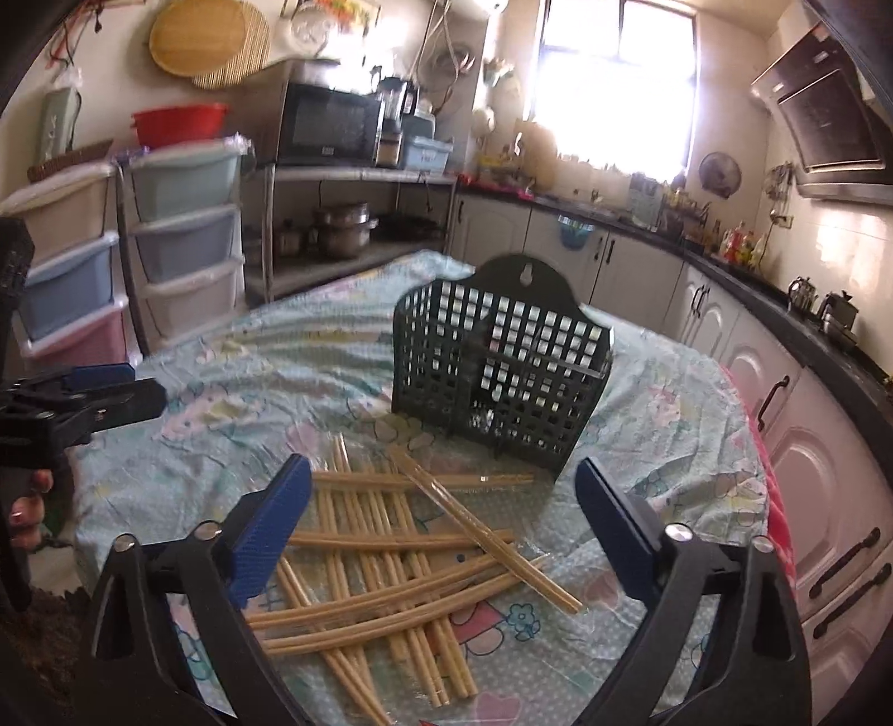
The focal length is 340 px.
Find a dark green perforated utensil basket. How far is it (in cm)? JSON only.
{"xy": [497, 380], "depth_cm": 27.6}
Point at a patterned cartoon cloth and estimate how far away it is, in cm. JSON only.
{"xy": [670, 447], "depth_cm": 32.5}
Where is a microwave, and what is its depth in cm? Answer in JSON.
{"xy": [330, 123], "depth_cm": 81.7}
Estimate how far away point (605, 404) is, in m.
0.385
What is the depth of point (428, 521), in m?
0.231
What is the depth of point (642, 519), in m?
0.073
